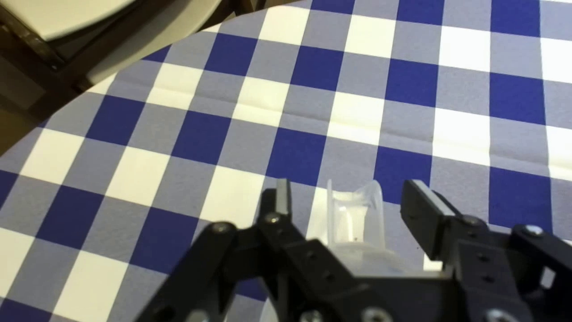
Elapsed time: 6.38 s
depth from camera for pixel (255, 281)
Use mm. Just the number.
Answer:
236
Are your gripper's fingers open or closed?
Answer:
My gripper's fingers are open, with a gap between them.
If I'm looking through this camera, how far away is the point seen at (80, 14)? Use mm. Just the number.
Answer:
537
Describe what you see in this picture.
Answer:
A black gripper reaches over a blue and white checkered tablecloth, with a clear plastic object between its fingers and part of some pale and brown furniture at the upper left.
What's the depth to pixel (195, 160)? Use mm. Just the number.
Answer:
275
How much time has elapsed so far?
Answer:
6.38 seconds have elapsed.
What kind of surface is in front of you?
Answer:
It is a table covered with a blue and white checkered cloth.
